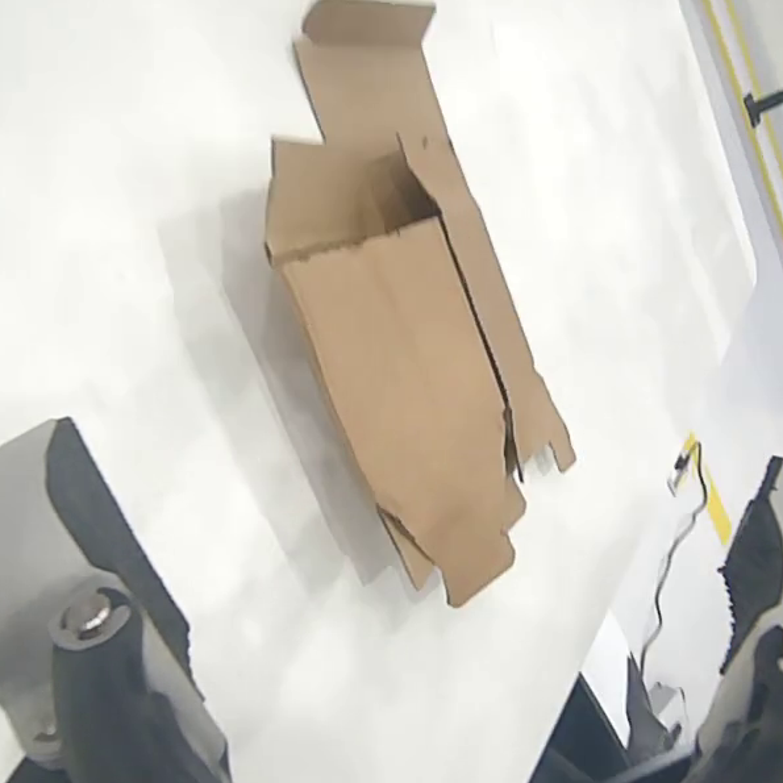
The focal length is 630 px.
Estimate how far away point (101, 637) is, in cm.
7.8
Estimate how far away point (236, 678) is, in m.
0.20
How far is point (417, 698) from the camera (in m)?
0.25
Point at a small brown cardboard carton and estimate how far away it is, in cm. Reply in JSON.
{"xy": [380, 253], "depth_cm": 21.5}
